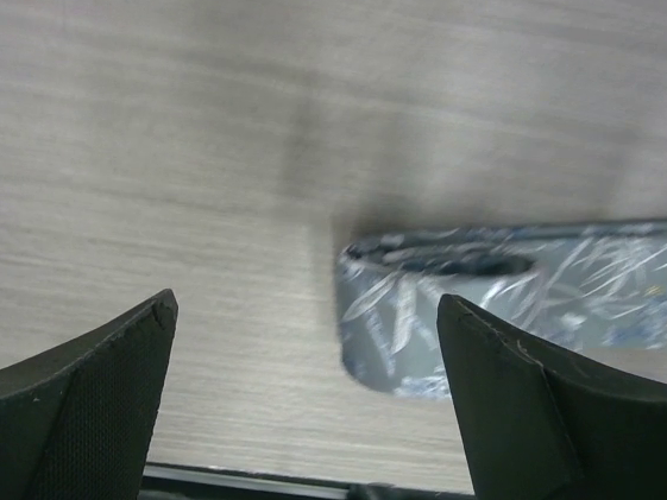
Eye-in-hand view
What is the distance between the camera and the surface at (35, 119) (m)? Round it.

Estimated at 0.20 m.

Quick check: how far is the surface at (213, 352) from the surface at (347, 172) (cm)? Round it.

Around 12 cm, point to point.

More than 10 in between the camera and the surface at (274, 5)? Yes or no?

no

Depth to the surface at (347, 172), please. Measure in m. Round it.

About 0.22 m.

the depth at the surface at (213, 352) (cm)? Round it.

25 cm or so.

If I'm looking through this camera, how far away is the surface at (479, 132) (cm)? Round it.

Close to 22 cm.

